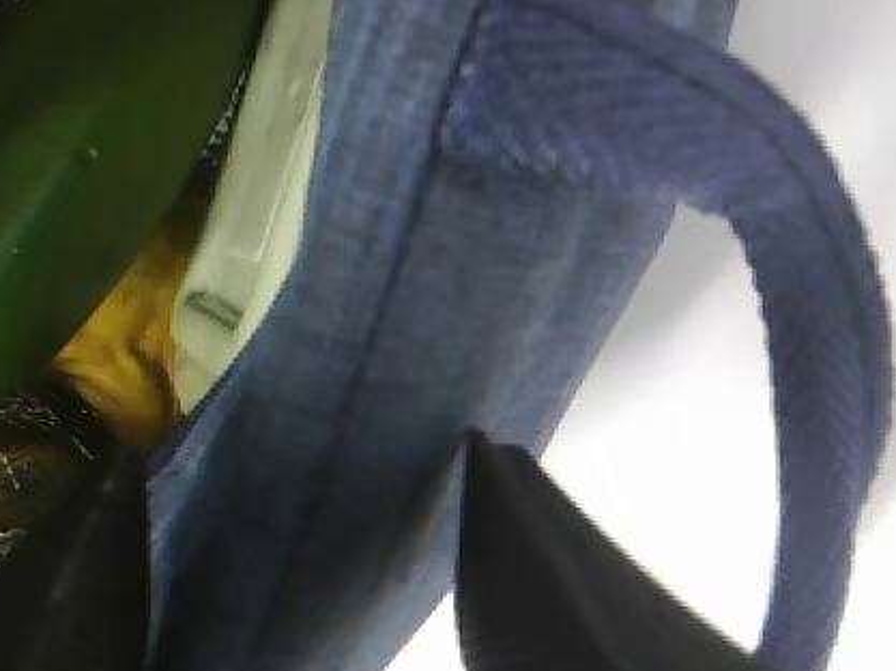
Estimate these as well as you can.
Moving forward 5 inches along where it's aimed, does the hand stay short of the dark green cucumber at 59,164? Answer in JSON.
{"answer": false}
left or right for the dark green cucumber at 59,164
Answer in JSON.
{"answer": "left"}
